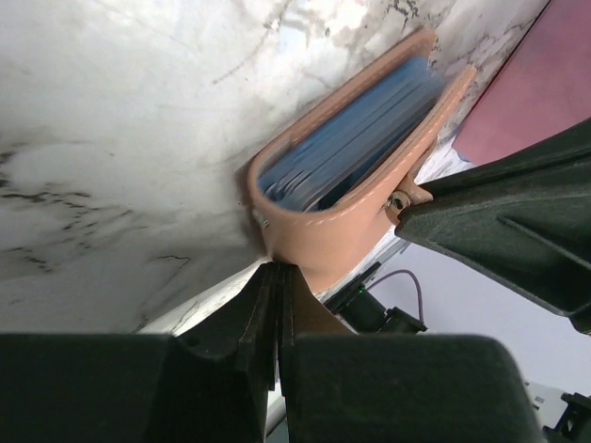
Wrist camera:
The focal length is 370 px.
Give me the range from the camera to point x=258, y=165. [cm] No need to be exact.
9 cm

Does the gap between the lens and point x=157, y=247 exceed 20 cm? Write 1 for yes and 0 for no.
0

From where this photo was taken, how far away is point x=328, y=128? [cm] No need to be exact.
11 cm

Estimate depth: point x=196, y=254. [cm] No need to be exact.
11 cm

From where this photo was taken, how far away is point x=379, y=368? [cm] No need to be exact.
3 cm

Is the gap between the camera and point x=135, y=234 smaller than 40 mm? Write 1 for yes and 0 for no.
0

